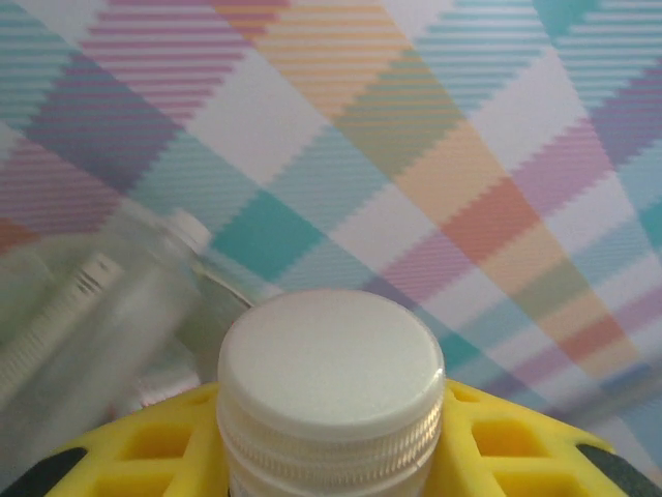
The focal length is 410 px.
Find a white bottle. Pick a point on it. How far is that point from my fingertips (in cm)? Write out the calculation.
Where the fingertips would meet: pixel (328, 403), depth ≈ 9.3 cm
White bottle: pixel (332, 373), depth ≈ 6.2 cm
Forward = object depth − fingertip depth = 6.2 − 9.3 = -3.1 cm
Right of the fingertips ≈ 0.0 cm
Down from the fingertips ≈ -1.6 cm
Straight-line distance = √(forward² + right² + down²) = √((-3.1)² + 0.0² + (-1.6)²) = 3.5 cm
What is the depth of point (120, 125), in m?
0.324
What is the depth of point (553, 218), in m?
0.462
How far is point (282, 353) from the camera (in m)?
0.065
